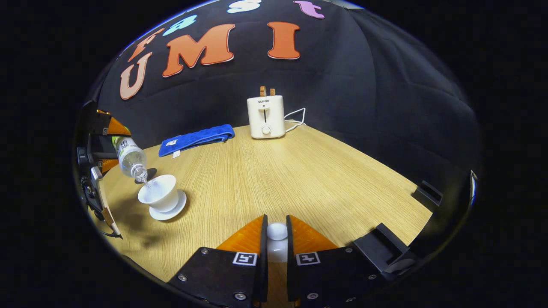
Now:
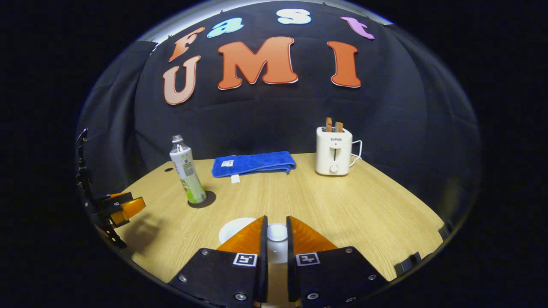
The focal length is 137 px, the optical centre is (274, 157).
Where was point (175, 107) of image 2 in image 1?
[128, 101]
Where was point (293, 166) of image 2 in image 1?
[231, 135]
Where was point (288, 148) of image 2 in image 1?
[231, 122]
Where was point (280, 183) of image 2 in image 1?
[214, 150]
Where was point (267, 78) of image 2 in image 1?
[205, 60]
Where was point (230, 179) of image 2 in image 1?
[172, 155]
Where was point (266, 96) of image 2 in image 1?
[204, 76]
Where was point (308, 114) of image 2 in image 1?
[246, 87]
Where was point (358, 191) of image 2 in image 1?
[292, 149]
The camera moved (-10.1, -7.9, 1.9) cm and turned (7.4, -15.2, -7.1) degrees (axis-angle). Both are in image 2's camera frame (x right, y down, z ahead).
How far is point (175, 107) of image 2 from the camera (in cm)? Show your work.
Same point in image 1: (128, 101)
Lens distortion: too large to triangulate
Depth ≈ 56.3 cm
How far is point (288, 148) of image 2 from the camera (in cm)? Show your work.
Same point in image 1: (231, 122)
Lens distortion: too large to triangulate
Depth ≈ 69.1 cm
